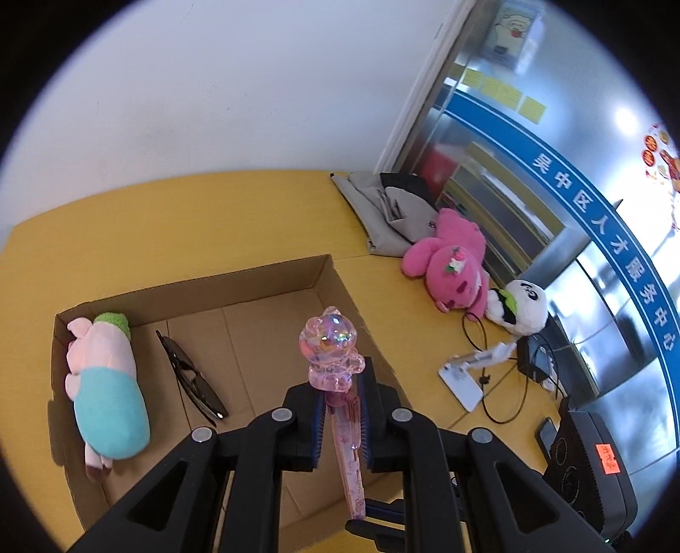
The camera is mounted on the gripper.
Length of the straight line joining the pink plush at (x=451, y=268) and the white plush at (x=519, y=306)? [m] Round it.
about 0.24 m

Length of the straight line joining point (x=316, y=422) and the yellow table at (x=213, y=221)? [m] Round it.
about 0.54 m

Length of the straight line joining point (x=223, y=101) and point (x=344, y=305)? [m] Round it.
about 0.58 m

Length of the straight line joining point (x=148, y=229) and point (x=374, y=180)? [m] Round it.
about 0.65 m

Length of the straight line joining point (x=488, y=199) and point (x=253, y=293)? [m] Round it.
about 0.74 m

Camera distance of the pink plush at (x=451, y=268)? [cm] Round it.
about 48 cm

